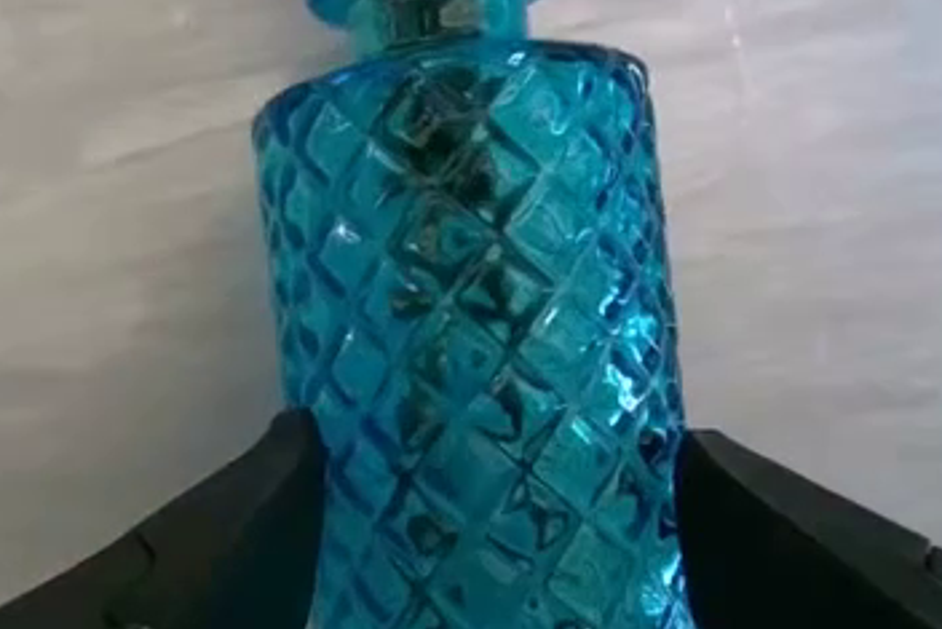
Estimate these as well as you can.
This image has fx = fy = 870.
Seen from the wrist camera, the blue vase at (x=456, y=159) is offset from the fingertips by 0.3 centimeters to the left.
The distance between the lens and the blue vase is 9.4 centimeters.
